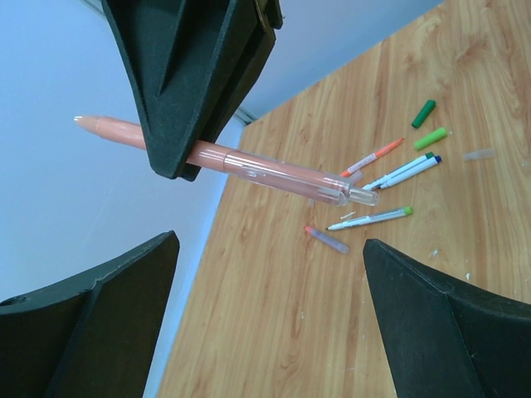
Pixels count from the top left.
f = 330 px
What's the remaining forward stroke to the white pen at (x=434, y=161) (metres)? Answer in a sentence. Moving straight along its axis, the tool tip reaches the level of the white pen at (x=434, y=161) after 0.216 m.
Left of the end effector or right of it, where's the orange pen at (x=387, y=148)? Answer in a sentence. Relative to the gripper, the orange pen at (x=387, y=148) is on the right.
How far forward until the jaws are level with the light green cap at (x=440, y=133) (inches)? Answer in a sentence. The fingertips would come level with the light green cap at (x=440, y=133) after a forward move of 9.9 in.
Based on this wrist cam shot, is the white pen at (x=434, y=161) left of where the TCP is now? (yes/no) no
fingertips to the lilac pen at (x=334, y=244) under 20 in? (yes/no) yes
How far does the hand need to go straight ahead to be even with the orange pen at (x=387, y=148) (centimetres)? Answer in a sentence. The orange pen at (x=387, y=148) lies ahead of the gripper tips, along the gripper axis, by 28.3 cm.
